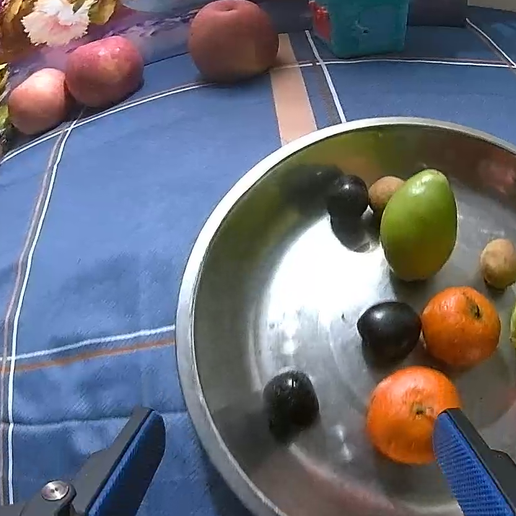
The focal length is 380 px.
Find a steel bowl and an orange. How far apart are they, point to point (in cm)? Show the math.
Steel bowl: at (275, 288), depth ≈ 19.6 cm
Orange: at (406, 402), depth ≈ 13.7 cm
Difference in the image plane ≈ 7.0 cm
Depth difference = 19.6 - 13.7 = 5.9 cm
Straight-line distance = √(difference in the image plane² + depth difference²) = √(7.0² + 5.9²) = 9.2 cm
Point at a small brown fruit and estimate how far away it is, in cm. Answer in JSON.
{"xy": [499, 260], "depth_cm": 17.1}
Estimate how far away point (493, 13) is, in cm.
33.6
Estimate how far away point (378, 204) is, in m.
0.193
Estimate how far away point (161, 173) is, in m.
0.240
